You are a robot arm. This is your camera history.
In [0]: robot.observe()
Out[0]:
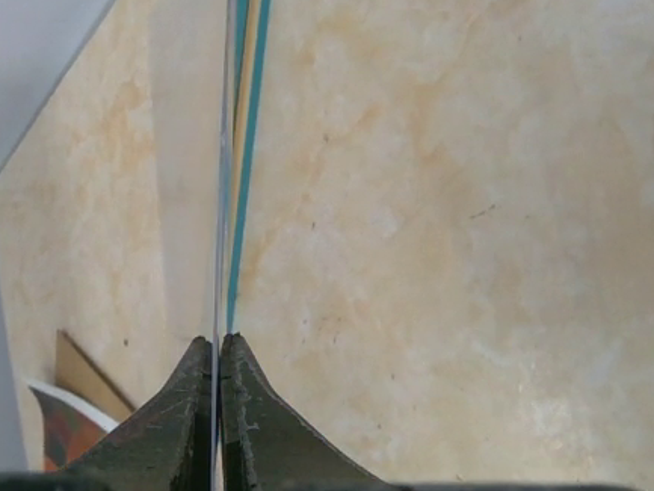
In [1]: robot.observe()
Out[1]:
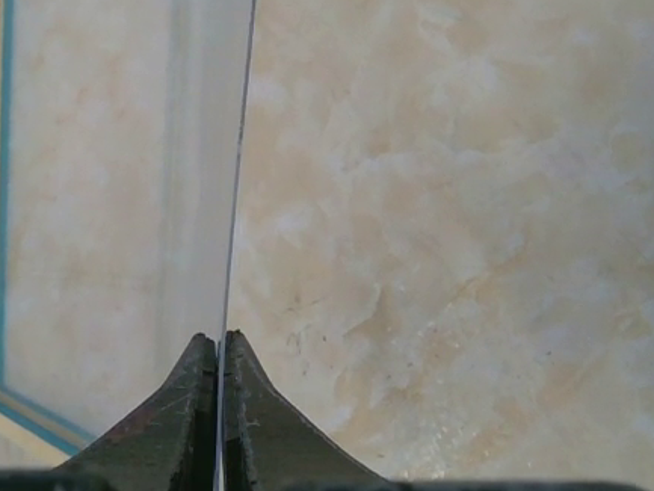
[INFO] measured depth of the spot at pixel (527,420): 0.21 meters.
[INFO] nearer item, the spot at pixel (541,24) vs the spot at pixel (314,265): The spot at pixel (541,24).
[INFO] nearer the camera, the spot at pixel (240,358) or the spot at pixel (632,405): The spot at pixel (240,358).
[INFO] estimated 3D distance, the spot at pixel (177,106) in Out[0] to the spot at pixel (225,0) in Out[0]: 0.09 meters.
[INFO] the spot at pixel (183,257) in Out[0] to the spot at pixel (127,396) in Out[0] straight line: 0.16 meters.
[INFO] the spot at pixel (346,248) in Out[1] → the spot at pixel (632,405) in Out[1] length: 0.11 meters.
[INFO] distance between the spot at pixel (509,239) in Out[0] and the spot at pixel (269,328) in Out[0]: 0.17 meters.
